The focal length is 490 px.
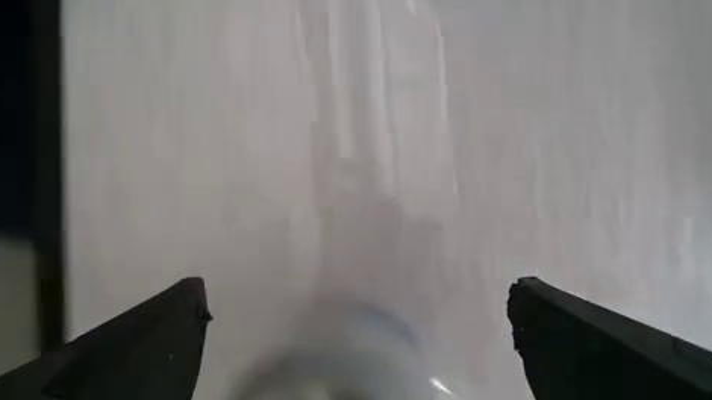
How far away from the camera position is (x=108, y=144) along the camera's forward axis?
270mm

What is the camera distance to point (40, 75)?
0.277 meters

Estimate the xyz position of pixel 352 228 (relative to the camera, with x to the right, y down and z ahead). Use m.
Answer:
(-0.003, 0.014, 0.253)

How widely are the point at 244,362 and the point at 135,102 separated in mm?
157

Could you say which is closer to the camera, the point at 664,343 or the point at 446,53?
the point at 664,343

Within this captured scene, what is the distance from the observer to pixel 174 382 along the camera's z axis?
8.4 cm

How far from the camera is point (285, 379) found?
251 millimetres

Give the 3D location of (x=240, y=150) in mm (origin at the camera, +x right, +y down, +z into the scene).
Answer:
(-63, -26, 262)

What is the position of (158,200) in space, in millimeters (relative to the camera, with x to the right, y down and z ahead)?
(-110, 0, 265)

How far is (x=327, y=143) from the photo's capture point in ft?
0.845

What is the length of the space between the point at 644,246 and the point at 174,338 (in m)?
0.227

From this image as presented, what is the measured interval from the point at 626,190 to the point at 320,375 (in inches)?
6.80

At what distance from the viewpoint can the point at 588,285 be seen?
24.1 centimetres

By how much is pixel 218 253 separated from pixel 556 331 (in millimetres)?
202

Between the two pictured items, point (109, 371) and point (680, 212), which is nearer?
point (109, 371)

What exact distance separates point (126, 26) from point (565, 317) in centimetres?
27.8

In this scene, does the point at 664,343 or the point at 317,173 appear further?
the point at 317,173

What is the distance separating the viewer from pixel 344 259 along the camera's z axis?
0.829ft

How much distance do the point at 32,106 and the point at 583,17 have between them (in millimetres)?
304

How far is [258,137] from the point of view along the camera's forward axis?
0.858 feet

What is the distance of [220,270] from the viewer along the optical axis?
259 millimetres
